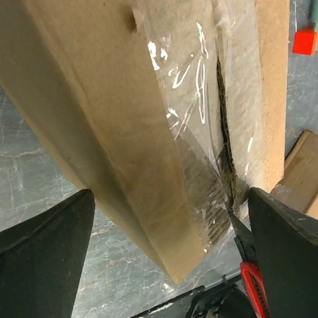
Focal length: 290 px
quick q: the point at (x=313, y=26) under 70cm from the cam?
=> yes
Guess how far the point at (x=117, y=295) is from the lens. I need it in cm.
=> roughly 31.0cm
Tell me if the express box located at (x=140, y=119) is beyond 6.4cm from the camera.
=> yes
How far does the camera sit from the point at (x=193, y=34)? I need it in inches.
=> roughly 3.6in
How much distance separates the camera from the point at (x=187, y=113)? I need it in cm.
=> roughly 10.2cm
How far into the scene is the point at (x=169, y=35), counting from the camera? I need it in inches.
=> roughly 3.4in
